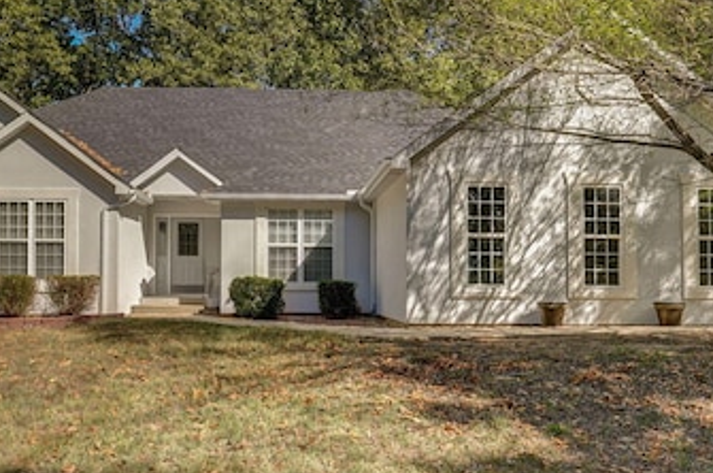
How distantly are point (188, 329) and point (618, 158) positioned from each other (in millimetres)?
9011

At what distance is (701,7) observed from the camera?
694 cm

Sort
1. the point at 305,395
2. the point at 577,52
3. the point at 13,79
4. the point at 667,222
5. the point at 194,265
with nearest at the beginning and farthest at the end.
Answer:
the point at 305,395 < the point at 577,52 < the point at 667,222 < the point at 194,265 < the point at 13,79

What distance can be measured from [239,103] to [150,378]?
13.4 m

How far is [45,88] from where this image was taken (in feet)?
91.0

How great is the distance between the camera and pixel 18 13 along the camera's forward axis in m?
25.3

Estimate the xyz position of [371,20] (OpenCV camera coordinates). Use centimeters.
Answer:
(21, -348, 1074)

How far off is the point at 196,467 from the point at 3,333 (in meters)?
7.54

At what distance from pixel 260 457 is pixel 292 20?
29.5 m

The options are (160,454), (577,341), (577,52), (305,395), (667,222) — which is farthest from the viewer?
(667,222)

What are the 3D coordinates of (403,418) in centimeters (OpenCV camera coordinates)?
(40, 162, 585)

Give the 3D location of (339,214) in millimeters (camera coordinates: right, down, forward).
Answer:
(-432, -512, 15389)

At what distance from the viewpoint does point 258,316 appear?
1401 centimetres

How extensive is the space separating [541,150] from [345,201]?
4368mm

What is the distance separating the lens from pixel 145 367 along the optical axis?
25.7 feet

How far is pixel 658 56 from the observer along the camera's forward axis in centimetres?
781

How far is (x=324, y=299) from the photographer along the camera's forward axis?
1447 centimetres

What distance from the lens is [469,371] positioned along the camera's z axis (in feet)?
24.4

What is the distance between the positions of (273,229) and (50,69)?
1736 cm

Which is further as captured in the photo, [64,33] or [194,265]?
[64,33]

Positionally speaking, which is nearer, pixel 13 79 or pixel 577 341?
pixel 577 341

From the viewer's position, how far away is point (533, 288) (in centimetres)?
1321

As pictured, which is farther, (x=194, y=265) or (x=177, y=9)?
(x=177, y=9)
